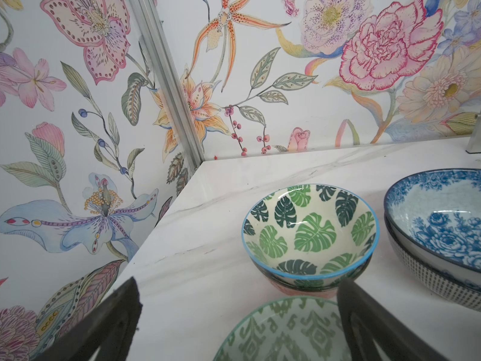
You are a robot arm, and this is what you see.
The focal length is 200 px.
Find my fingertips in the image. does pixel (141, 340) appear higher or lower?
lower

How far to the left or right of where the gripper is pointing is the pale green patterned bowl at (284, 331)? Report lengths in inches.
right by 1.1 inches

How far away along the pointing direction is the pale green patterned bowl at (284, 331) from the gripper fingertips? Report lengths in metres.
0.008 metres

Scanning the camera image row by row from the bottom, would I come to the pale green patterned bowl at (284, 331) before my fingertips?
yes

